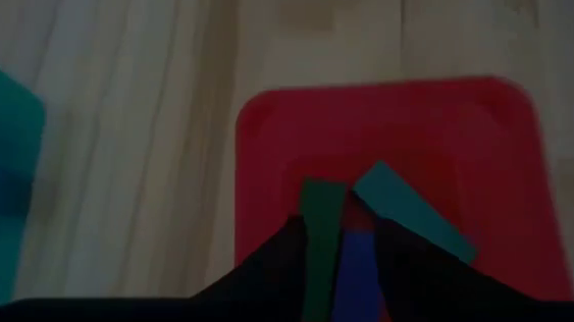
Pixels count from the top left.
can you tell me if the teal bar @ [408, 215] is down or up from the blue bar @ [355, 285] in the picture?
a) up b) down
a
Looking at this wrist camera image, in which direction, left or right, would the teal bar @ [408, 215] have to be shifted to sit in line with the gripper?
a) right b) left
b
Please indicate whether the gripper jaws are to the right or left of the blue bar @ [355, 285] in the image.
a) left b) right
a
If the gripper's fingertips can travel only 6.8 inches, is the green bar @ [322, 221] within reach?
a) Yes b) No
a
